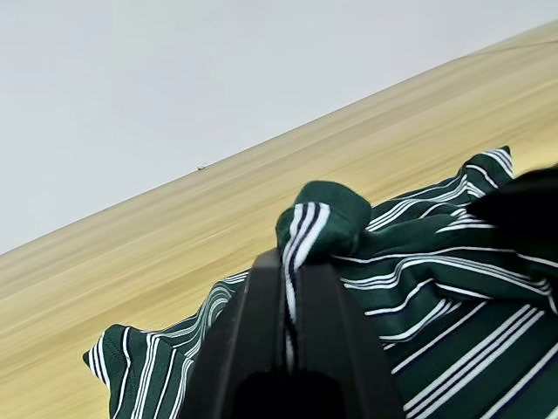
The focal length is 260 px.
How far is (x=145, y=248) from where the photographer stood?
0.402 metres

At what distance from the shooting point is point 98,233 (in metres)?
0.527

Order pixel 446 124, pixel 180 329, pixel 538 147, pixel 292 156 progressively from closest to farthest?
pixel 180 329 < pixel 538 147 < pixel 446 124 < pixel 292 156

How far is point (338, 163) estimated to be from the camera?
1.410 ft

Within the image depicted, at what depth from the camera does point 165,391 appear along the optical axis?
17.1cm

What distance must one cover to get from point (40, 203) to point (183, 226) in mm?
505

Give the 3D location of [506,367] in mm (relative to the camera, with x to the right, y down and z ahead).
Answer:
(103, 65, 120)

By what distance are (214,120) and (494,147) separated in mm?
599

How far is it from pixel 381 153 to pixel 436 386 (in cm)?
34.7

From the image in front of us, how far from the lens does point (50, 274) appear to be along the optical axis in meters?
0.436

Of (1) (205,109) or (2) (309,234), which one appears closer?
(2) (309,234)

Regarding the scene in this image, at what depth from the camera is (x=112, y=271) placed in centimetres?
36.9

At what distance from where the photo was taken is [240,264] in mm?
283

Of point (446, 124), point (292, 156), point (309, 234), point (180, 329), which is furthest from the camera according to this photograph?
point (292, 156)

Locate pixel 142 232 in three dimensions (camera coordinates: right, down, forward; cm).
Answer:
(-24.4, 1.2, 46.1)

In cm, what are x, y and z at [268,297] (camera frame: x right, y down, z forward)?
(-0.4, 1.9, 6.9)

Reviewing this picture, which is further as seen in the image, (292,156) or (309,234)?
(292,156)

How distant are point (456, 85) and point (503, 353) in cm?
62.1

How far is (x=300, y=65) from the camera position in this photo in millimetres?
687

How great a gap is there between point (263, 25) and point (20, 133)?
0.608 m

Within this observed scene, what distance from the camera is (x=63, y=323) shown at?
11.73 inches

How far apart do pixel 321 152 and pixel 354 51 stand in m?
0.402

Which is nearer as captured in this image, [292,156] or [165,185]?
[292,156]
